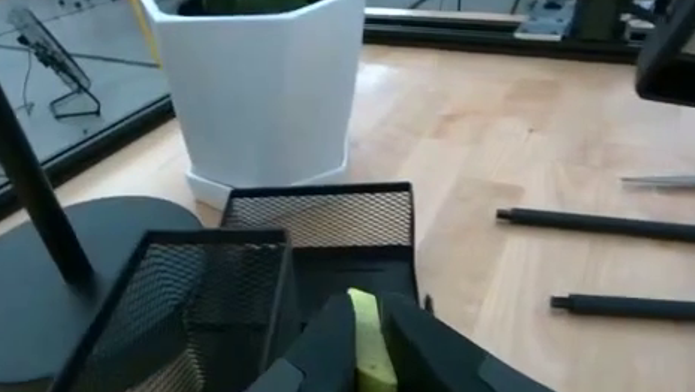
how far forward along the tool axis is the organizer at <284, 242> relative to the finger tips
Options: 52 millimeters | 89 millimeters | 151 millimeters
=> 52 millimeters
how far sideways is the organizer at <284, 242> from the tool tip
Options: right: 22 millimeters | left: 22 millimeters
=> left: 22 millimeters
